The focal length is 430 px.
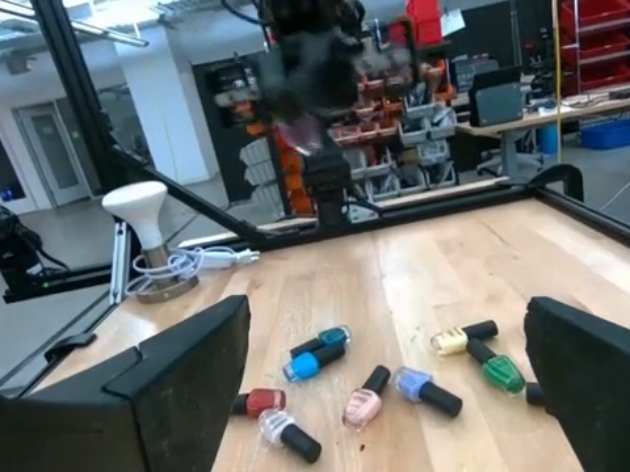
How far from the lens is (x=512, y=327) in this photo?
0.397 meters

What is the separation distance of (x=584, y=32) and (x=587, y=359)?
382.8cm

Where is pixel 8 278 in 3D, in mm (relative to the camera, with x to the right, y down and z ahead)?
(-558, 78, 804)

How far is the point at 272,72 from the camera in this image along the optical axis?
1.083 feet

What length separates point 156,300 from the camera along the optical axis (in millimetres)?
668

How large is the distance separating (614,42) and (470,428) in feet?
12.391

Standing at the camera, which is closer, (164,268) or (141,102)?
(164,268)

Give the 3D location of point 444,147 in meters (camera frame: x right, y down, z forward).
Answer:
(0.700, -0.480, 2.252)

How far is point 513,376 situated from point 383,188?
2.104 m

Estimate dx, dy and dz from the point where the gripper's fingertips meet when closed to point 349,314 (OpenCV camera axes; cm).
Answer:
(2.3, 7.3, 38.9)

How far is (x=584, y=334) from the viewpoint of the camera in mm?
78

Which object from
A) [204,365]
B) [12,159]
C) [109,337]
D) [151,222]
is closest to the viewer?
[204,365]

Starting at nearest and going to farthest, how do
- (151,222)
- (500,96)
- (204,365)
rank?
(204,365) → (151,222) → (500,96)

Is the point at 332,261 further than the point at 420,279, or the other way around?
the point at 332,261

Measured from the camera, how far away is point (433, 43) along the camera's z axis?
2176mm

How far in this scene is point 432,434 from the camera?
0.301m

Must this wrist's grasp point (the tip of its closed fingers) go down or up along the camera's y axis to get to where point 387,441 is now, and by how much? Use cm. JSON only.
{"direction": "down", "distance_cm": 13.2}

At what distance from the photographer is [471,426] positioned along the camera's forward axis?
298mm

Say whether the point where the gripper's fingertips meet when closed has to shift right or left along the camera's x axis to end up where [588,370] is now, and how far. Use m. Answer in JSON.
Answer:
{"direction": "right", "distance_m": 0.035}

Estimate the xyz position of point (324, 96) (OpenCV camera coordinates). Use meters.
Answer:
(0.008, -0.109, 0.330)

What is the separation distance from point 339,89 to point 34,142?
18.631 feet

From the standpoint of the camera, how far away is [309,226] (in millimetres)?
827

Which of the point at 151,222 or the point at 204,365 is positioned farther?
the point at 151,222

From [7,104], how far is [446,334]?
5.823 m

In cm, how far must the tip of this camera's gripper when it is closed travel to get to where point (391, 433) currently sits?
24.4

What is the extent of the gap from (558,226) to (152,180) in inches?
25.81

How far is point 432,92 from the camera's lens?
2196 millimetres
